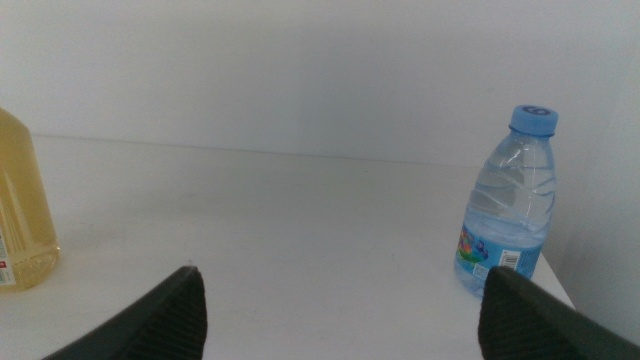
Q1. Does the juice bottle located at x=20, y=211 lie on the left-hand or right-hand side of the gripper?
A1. Left.

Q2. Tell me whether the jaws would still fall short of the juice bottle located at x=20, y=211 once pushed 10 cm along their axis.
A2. Yes.

